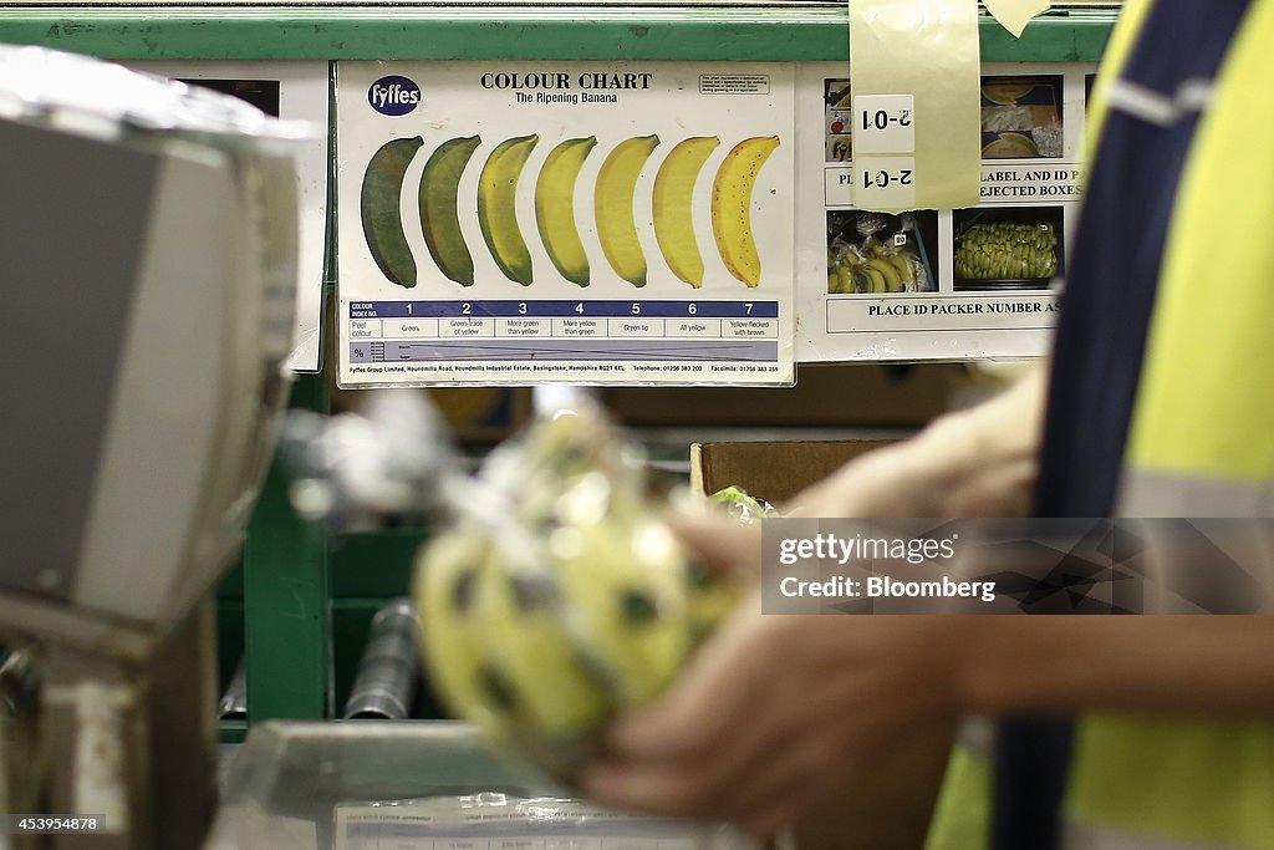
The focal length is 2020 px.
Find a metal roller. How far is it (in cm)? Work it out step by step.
Position in the image: (387, 666)
Edges: (375, 716), (404, 597)
Apparent span = sqrt((404 - 375)^2 + (716 - 597)^2) = 122 px
Real span: about 12.0 cm
Distance = focal length * real span / apparent span = 2020 * 12.0 / 122 = 198.7 cm
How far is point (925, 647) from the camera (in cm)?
107.9
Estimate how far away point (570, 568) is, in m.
1.059
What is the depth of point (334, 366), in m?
1.905
